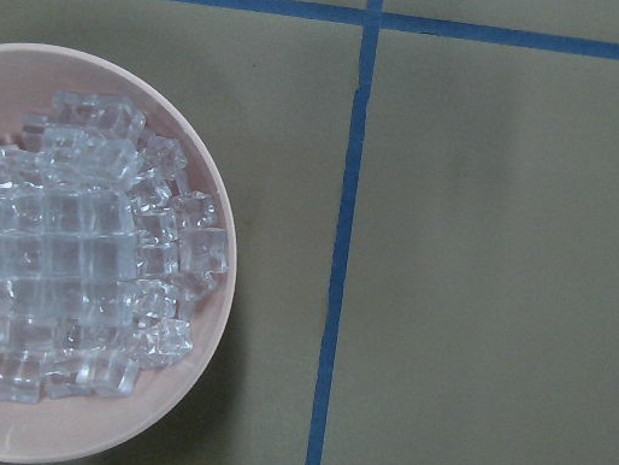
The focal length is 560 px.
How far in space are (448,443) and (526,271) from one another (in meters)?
0.13

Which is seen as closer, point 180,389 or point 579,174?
point 180,389

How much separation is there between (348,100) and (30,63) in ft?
0.59

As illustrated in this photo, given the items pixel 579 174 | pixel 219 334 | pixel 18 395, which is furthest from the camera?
pixel 579 174

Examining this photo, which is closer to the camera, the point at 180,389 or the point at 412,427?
the point at 180,389

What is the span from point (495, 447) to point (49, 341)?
11.21 inches

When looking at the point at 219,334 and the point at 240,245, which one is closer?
the point at 219,334

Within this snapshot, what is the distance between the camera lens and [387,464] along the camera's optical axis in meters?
0.37

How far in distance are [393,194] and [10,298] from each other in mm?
231

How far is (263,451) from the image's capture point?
369mm

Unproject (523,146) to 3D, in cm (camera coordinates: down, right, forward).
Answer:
(-5.6, 13.9, 35.7)

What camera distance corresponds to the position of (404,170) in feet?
1.18

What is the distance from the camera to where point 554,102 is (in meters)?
0.36

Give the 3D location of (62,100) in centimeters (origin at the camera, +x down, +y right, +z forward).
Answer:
(-7.1, -13.3, 30.7)

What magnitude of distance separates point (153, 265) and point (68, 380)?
8.0 centimetres

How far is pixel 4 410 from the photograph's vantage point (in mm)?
308

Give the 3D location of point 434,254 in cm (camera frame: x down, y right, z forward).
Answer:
(1.5, 8.2, 36.2)

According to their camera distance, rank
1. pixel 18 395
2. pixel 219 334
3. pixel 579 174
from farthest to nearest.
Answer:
pixel 579 174 > pixel 18 395 > pixel 219 334

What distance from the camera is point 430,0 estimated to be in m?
0.36

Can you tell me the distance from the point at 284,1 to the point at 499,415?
30.4 cm

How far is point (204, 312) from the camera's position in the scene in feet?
1.03

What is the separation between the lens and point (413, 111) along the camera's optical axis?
14.15 inches

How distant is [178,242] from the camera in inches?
12.36
